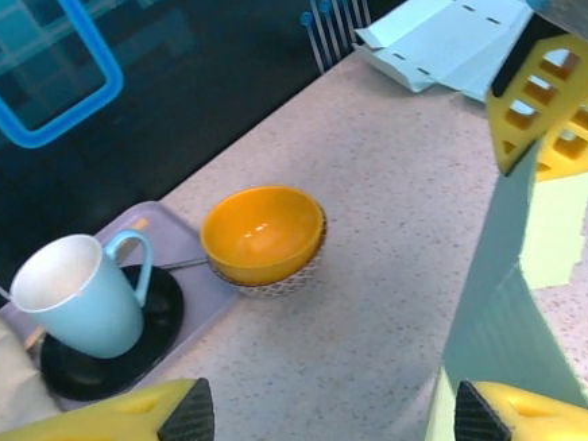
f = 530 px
Is the spot at pixel 432,201 less than 1000 millimeters from the camera?
(a) Yes
(b) No
a
What depth would a depth sensor at the camera report for the spot at pixel 181,277?
(a) 397 millimeters
(b) 568 millimeters
(c) 1165 millimeters
(d) 814 millimeters
b
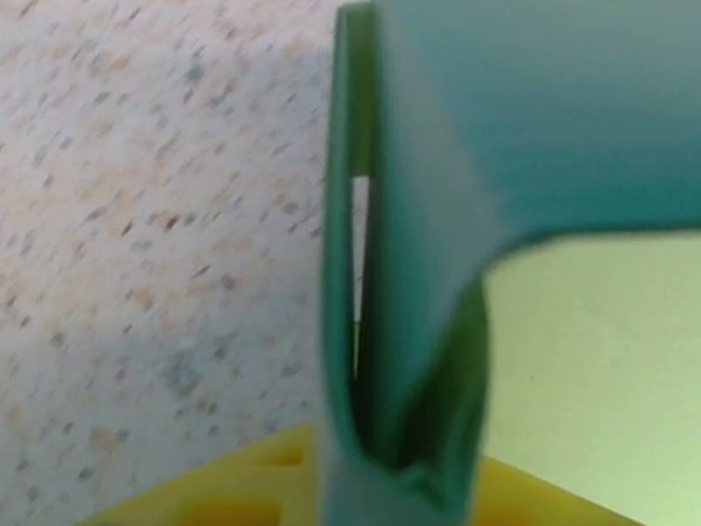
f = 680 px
Is the spot at pixel 247,460 less than 40 millimeters from the camera?
(a) No
(b) Yes
a
What depth would a depth sensor at the camera report for the spot at pixel 166,247?
(a) 261 millimeters
(b) 143 millimeters
b
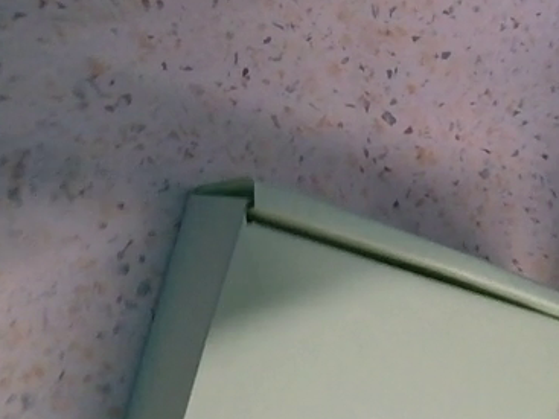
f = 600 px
Is the spot at pixel 348,335 less than 80 millimeters from the camera?
(a) No
(b) Yes
a
What depth would a depth sensor at the camera report for the spot at pixel 47,19?
(a) 72 millimeters
(b) 138 millimeters
(c) 37 millimeters
(d) 20 millimeters
b
